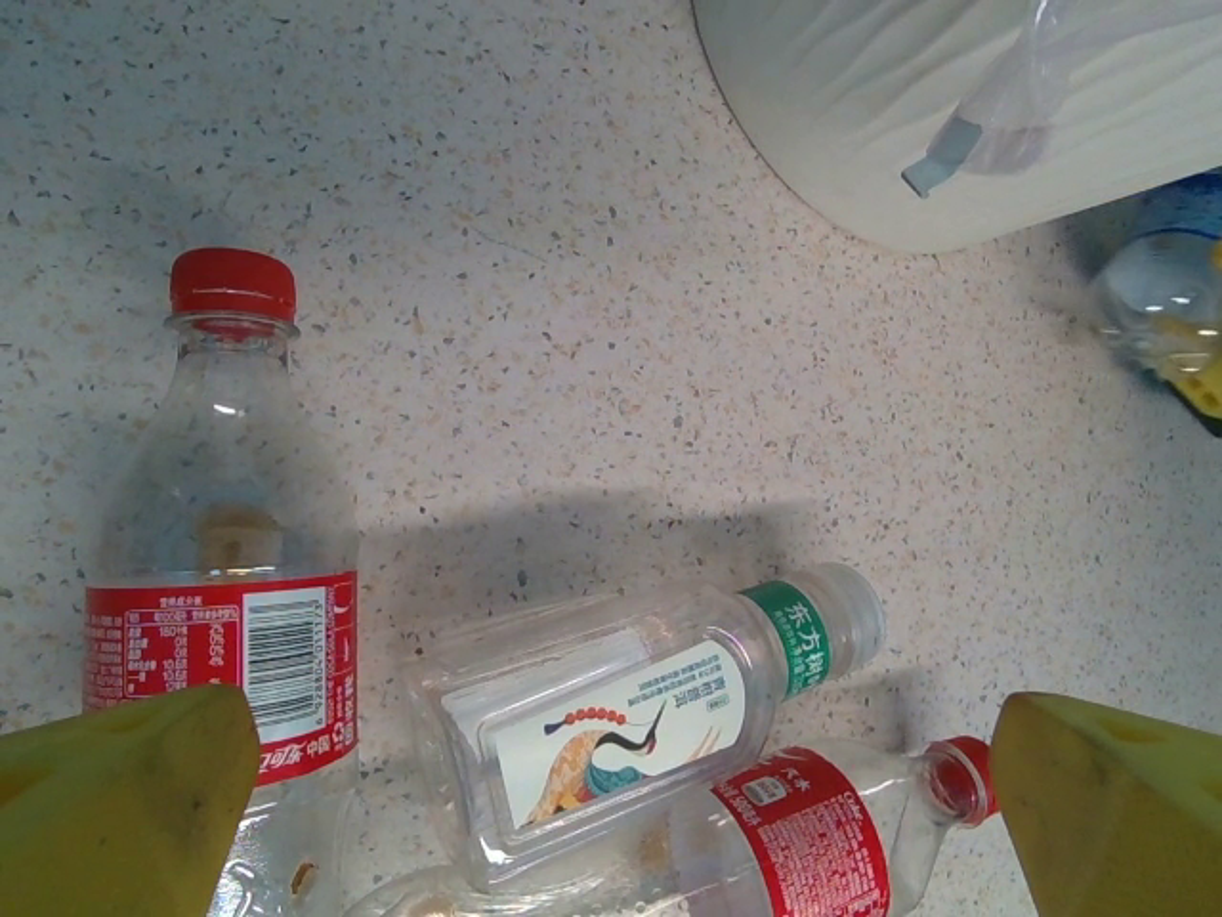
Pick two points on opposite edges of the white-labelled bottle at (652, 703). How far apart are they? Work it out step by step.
True size ≈ 6.8 cm
Edges: (601, 598), (692, 783)
Apparent size = √((692 - 601)² + (783 - 598)²) = 206 px
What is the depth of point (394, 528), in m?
0.24
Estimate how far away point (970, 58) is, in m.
0.23
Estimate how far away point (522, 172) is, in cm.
26.9
